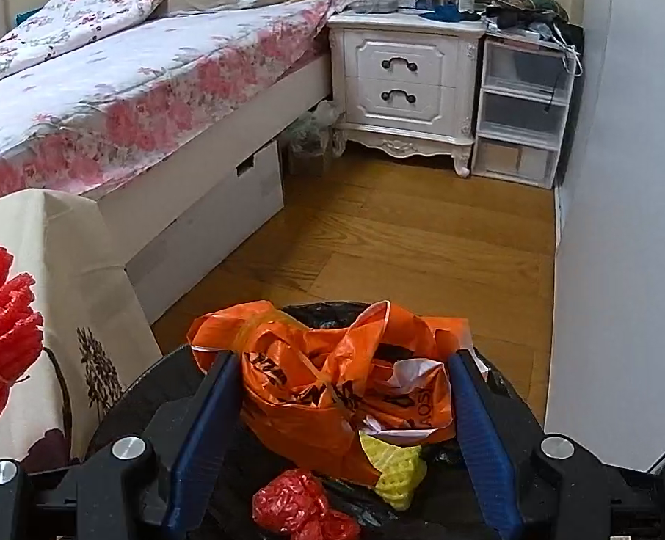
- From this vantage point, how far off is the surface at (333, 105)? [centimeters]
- Roughly 149.7 centimeters.
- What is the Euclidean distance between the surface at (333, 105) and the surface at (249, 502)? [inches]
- Roughly 56.1 inches.
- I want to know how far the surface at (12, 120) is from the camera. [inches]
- Approximately 24.5 inches.
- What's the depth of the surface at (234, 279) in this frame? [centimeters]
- About 120.2 centimeters from the camera.
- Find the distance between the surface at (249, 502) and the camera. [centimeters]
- Close to 27.1 centimeters.
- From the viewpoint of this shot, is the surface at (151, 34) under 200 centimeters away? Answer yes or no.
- yes
